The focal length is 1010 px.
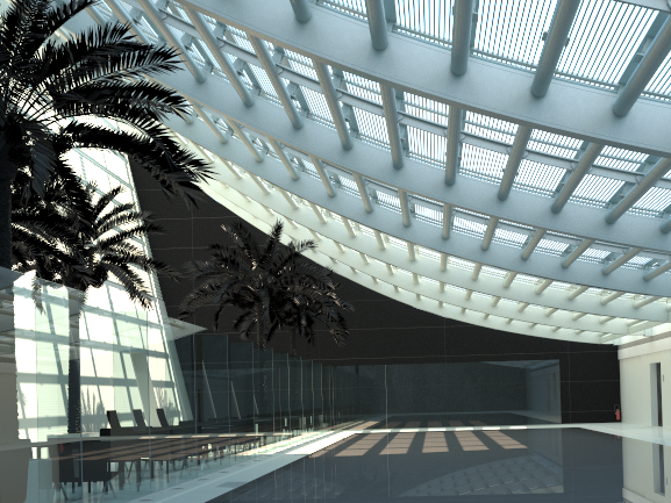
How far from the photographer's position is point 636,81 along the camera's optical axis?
10514 millimetres

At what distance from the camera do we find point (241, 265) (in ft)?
101

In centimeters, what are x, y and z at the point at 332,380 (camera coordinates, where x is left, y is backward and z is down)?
(14, -4085, 523)

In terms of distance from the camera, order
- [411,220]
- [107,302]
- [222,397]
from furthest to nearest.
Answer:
1. [411,220]
2. [222,397]
3. [107,302]

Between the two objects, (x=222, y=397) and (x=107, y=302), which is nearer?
(x=107, y=302)

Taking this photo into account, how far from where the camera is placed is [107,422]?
41.8ft

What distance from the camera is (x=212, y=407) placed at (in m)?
18.7

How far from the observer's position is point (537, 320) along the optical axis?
35.4 m

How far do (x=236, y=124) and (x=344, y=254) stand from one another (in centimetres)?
1540

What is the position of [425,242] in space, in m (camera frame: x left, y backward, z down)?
(-2.11, -23.97, -0.20)

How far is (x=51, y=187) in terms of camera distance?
63.2ft

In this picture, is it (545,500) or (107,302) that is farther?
(107,302)

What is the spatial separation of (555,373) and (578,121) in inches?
1176

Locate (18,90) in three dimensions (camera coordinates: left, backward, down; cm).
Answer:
(362, -1215, -181)

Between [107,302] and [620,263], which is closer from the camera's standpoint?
[107,302]

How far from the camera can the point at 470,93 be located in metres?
11.9

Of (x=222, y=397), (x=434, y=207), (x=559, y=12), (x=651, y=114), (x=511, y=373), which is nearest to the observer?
(x=559, y=12)

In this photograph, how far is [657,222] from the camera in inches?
689

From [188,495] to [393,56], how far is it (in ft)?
22.1

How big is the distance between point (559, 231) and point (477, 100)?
6.39m

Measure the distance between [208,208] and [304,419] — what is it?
1488 cm

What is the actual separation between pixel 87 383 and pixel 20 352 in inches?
77.9

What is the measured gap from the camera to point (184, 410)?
16.6 metres
